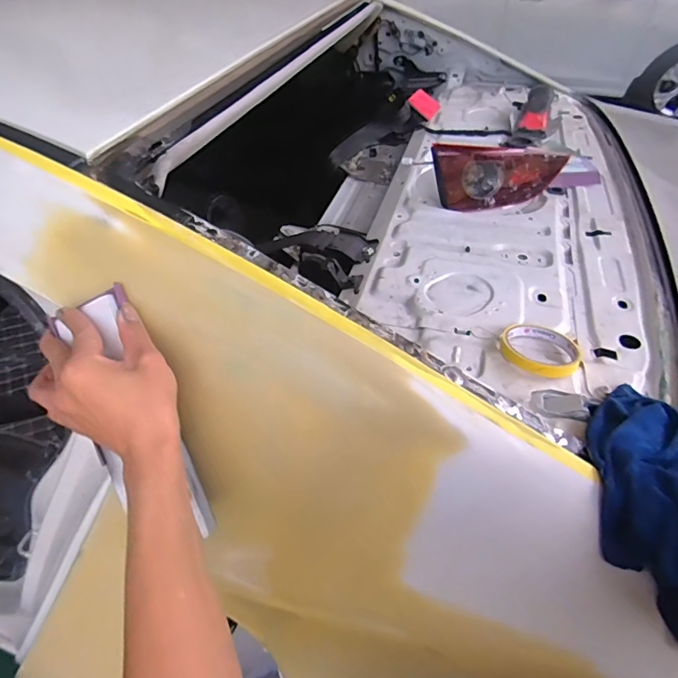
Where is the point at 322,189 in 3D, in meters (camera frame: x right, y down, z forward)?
(-0.058, -0.521, 1.565)

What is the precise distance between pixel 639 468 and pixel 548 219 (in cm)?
48.1

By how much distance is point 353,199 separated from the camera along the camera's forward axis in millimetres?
1042

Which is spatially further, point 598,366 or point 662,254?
point 662,254

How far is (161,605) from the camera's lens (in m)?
0.295

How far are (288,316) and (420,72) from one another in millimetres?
1155

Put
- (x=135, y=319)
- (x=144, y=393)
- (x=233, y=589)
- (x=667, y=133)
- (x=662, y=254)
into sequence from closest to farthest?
(x=144, y=393), (x=135, y=319), (x=233, y=589), (x=662, y=254), (x=667, y=133)

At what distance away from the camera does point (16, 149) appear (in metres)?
0.410

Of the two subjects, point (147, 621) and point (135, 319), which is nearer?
point (147, 621)

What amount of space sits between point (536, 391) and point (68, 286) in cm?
48.7

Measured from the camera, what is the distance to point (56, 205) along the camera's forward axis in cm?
40.3

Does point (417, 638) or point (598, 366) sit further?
point (598, 366)

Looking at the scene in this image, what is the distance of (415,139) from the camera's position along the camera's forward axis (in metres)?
1.065

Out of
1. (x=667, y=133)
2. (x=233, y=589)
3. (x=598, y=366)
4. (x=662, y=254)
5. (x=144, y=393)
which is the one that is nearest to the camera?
(x=144, y=393)

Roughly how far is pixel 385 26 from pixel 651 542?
1277 millimetres

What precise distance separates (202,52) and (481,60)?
909 mm

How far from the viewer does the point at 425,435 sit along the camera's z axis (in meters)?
0.408

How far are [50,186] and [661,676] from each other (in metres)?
0.684

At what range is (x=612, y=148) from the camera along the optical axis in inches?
36.09

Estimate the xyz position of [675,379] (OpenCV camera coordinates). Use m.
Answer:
(0.373, 0.044, 0.514)

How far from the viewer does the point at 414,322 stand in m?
0.598

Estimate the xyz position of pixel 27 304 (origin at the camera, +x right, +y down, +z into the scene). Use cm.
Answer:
(-33.5, -3.7, 48.2)

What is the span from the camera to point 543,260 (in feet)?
2.244
